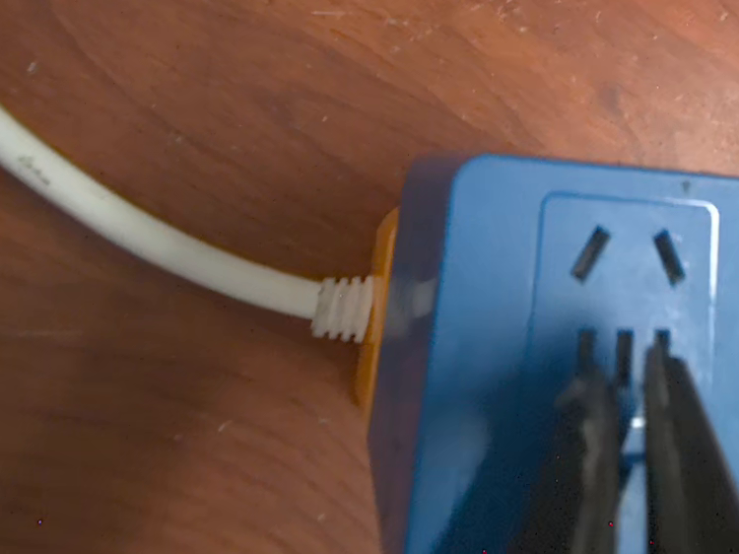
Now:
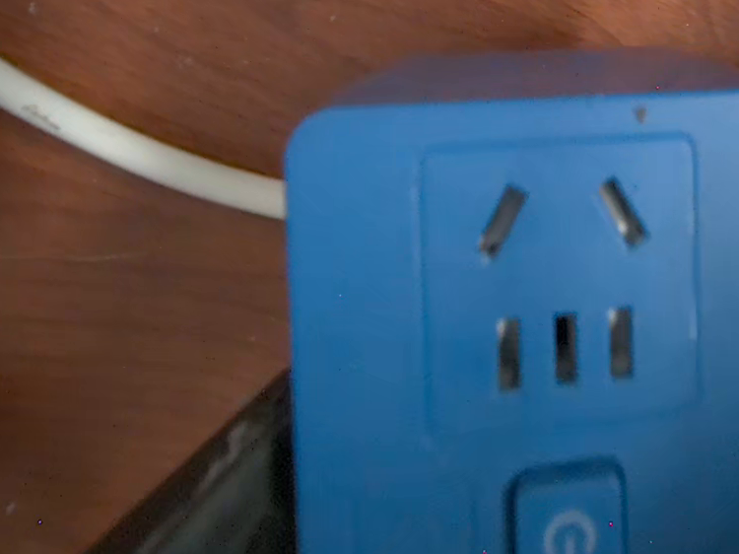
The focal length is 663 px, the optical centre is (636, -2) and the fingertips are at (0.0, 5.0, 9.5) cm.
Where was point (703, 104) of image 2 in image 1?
[725, 186]
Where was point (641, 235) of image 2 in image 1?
[680, 276]
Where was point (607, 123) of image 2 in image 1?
[664, 191]
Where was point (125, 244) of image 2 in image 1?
[65, 321]
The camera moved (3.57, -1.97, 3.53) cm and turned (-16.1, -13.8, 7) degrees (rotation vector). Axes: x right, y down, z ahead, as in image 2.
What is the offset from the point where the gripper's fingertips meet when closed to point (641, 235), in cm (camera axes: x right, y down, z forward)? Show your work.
In image 1: (680, 276)
Lens distortion: small
With the camera's turn undone = (680, 276) rotated by (16.1, 13.8, -7) degrees = (860, 66)
Parallax in x = 860 - 641 = 219 px
Pixels from centre = 860 - 636 = 224 px
Depth = (focal length × move right - pixels from centre × move ahead) / parallax = (663 × 3.57 - 224 × 3.53) / 219 = (2366.91 - 790.72) / 219 = 1576.19 / 219 = 7.2 cm
Right of the camera ≈ 0.1 cm
Down from the camera ≈ 2.4 cm
From the fingertips = (right, down, depth) - fingertips = (0.1, 2.4, 7.2) - (0.0, 5.0, 9.5) = (0.1, -2.6, -2.3) cm
Between the fingers? no
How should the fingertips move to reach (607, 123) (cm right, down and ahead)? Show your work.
In image 1: (664, 191)
Lens distortion: small
With the camera's turn undone = (664, 191) rotated by (16.1, 13.8, -7) degrees = (837, -12)
Parallax in x = 837 - 607 = 230 px
Pixels from centre = 837 - 636 = 201 px
Depth = (focal length × move right - pixels from centre × move ahead) / parallax = (663 × 3.57 - 201 × 3.53) / 230 = (2366.91 - 709.53) / 230 = 1657.38 / 230 = 7.2 cm
Right of the camera = (x - centre x) × depth / focal length = (607 - 636) × 7.2 / 663 = -0.3 cm
Down from the camera = (y - centre y) × depth / focal length = (123 - (-2)) × 7.2 / 663 = 1.4 cm
From the fingertips = (right, down, depth) - fingertips = (-0.3, 1.4, 7.2) - (0.0, 5.0, 9.5) = (-0.3, -3.6, -2.3) cm
Between the fingers? no
